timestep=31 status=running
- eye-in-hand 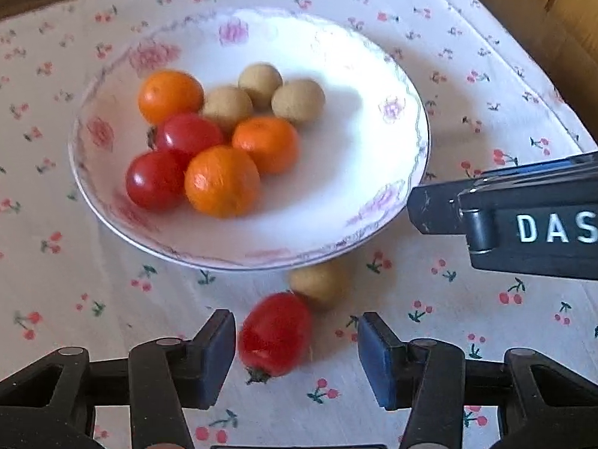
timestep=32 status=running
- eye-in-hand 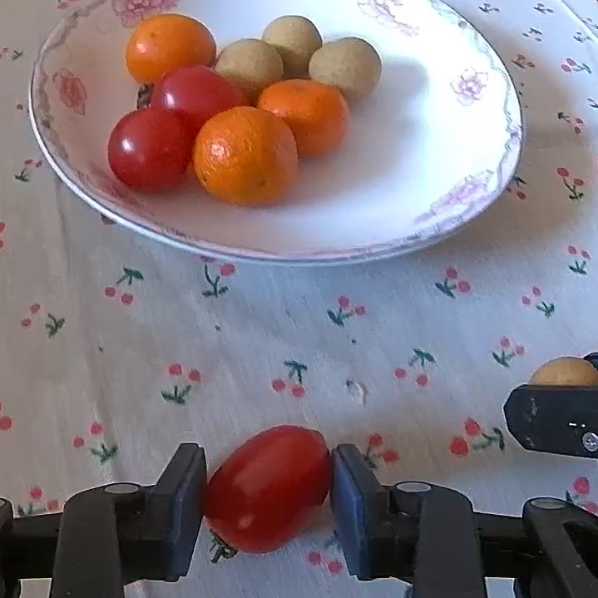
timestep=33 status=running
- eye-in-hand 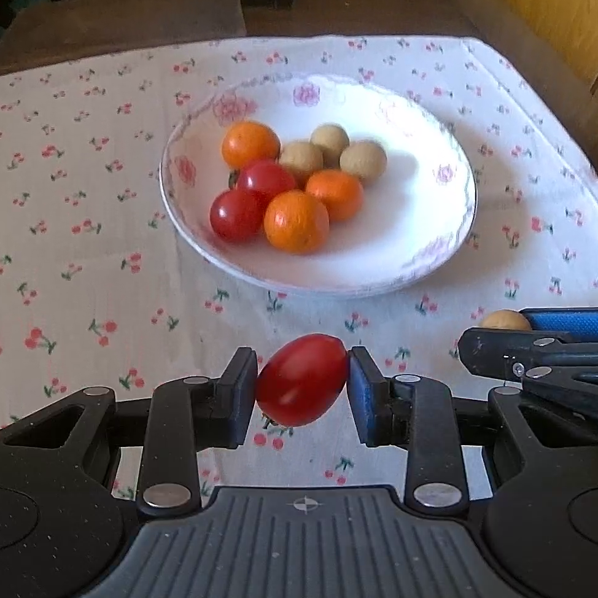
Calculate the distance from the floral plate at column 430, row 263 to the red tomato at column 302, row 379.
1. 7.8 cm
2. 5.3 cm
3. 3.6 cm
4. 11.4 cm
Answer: 4
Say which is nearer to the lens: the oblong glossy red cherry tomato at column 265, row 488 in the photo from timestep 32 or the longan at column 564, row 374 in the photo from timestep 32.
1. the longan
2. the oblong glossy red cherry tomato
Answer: 2
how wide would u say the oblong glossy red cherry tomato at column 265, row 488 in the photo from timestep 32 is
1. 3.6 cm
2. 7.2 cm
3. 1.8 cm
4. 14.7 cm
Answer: 1
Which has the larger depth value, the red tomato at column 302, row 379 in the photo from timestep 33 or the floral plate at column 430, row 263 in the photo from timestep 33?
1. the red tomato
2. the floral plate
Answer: 2
